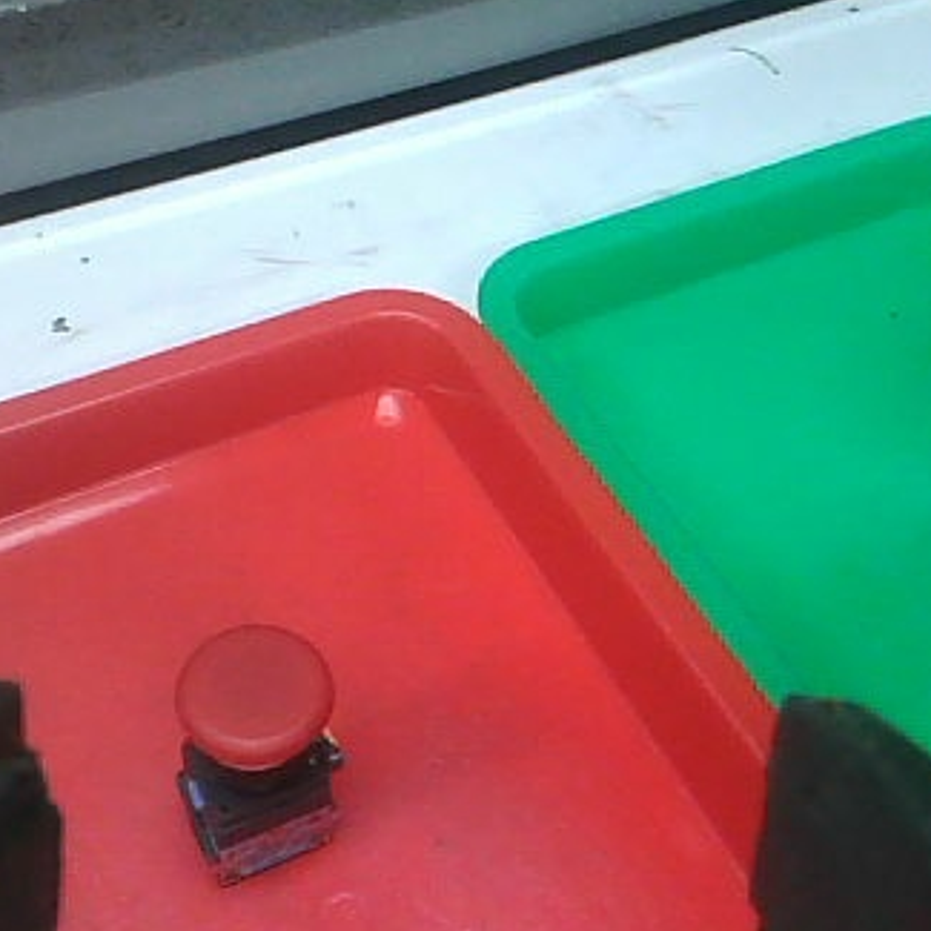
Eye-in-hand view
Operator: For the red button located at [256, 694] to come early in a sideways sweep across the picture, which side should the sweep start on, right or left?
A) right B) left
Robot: B
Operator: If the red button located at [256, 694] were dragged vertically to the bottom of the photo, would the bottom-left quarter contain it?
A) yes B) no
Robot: A
